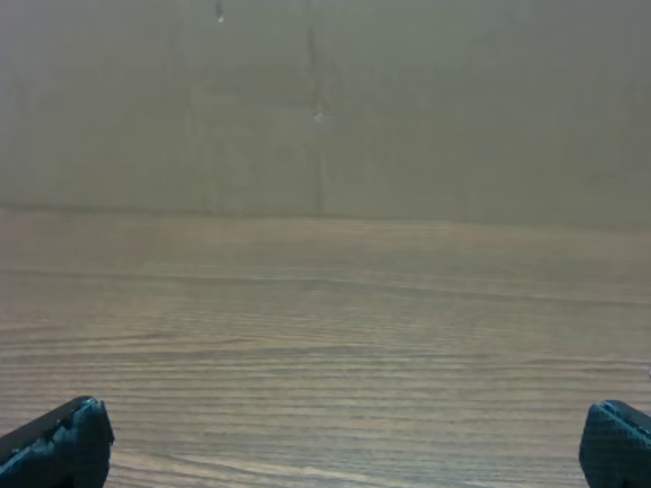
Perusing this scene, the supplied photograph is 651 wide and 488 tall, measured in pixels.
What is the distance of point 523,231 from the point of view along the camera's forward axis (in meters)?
0.590

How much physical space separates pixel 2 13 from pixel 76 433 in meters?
0.689

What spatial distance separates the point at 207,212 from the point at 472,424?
455mm

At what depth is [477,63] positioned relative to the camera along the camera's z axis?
537mm

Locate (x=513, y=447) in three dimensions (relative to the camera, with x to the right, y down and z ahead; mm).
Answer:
(119, 128, 315)

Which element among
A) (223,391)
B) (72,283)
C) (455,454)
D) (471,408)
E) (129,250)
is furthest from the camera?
(129,250)

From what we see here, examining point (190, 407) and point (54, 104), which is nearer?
point (190, 407)

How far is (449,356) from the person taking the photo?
0.396 metres

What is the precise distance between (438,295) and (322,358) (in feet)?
0.454

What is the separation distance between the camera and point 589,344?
0.402 metres

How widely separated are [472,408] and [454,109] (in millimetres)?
344

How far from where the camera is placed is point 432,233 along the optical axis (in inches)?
23.46

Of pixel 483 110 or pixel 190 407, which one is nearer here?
pixel 190 407

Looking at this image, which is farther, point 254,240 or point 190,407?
point 254,240

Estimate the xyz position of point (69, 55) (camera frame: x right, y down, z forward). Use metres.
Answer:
(-0.304, -0.225, 0.613)

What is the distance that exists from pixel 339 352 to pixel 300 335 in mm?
41

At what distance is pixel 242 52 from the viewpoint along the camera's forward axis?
0.576 metres

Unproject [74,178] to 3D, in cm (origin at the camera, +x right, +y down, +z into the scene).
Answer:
(-33.4, -8.8, 69.0)

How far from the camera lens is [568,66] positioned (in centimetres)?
52.1

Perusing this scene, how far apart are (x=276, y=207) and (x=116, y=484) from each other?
402 mm

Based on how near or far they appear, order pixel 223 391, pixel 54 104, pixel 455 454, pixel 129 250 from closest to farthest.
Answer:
1. pixel 455 454
2. pixel 223 391
3. pixel 129 250
4. pixel 54 104

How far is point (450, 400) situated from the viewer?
354mm

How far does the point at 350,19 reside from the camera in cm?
54.0
